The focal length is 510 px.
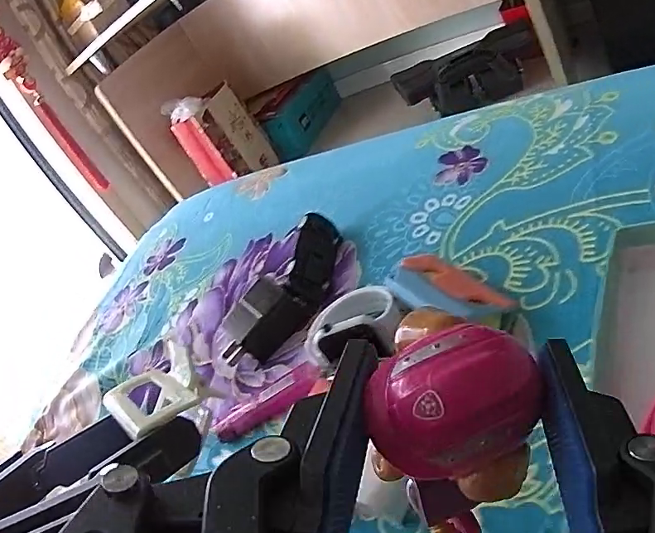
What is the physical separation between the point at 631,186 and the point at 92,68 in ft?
5.417

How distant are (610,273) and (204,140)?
1403 millimetres

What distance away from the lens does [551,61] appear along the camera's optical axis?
2.872 feet

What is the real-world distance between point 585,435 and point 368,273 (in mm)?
280

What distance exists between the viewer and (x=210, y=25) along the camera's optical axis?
1.614 metres

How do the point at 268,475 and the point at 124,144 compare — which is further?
the point at 124,144

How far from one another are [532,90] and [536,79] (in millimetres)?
48

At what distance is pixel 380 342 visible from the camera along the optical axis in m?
0.285

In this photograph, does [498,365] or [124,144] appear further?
[124,144]

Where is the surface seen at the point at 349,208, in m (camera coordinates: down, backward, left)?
(-0.048, -0.419, -0.018)

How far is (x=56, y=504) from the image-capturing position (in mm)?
138

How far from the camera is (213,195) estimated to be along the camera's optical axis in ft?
2.028

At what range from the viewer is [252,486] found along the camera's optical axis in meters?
0.074

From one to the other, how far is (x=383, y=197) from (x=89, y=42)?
140.6 centimetres

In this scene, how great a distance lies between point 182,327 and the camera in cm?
44.2

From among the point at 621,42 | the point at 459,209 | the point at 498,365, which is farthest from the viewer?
the point at 621,42

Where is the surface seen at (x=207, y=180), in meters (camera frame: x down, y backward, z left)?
(-0.267, -1.601, 0.396)

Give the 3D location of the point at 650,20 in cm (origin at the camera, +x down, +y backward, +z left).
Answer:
(-59.1, -92.2, -74.4)

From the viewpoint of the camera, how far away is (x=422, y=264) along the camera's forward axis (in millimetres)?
287

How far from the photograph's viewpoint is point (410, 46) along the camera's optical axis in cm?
160.7

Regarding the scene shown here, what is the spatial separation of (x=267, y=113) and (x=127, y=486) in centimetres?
164.8

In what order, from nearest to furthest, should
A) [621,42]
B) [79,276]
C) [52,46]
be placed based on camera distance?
1. [621,42]
2. [52,46]
3. [79,276]
